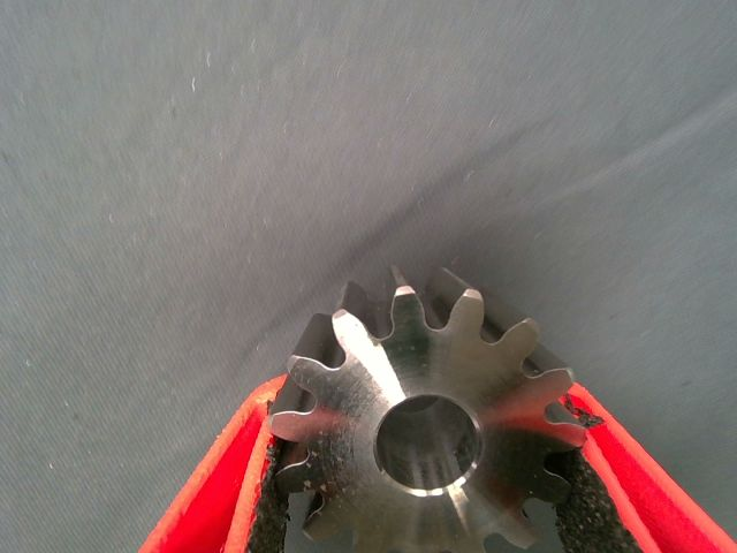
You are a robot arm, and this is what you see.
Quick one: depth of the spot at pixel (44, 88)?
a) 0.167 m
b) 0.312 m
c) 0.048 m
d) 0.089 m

d)

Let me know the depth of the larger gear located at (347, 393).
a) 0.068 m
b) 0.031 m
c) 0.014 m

a)

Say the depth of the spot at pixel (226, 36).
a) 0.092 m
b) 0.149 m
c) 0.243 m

a)

